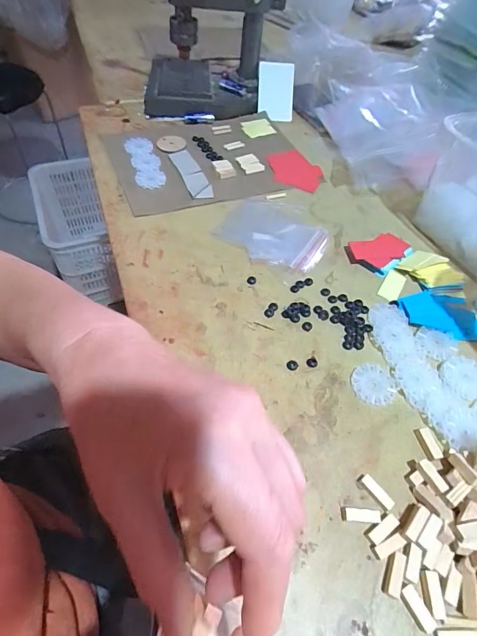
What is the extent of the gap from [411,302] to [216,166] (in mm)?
324

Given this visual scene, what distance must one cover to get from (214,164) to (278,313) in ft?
0.902

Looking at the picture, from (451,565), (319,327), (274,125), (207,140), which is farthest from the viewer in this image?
(274,125)

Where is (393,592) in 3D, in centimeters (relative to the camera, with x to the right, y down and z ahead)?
(10.0, 17.7, 23.3)

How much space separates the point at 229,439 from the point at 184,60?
2.347 feet

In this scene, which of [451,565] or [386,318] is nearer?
[451,565]

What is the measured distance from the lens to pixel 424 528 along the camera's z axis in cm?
25.1

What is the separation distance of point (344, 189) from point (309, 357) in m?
0.306

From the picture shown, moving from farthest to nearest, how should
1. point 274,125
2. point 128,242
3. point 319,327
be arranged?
point 274,125 > point 128,242 > point 319,327

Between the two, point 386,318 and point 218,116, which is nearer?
point 386,318

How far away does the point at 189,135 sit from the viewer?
22.64 inches

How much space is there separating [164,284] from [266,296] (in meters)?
0.108

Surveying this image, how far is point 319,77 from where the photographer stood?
2.368 feet

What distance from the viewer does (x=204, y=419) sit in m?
0.131

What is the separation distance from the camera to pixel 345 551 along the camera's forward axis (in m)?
0.252

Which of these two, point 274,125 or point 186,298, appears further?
point 274,125

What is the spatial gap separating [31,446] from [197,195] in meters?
0.383

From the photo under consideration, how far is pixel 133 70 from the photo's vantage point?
715 mm

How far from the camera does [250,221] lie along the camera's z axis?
0.453 meters

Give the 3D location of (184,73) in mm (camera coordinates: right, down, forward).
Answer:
(-95, -432, 639)

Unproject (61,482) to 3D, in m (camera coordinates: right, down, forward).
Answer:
(-0.200, 0.186, 0.410)

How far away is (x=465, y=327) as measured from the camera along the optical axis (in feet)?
1.243

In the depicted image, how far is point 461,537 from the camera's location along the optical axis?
0.243m
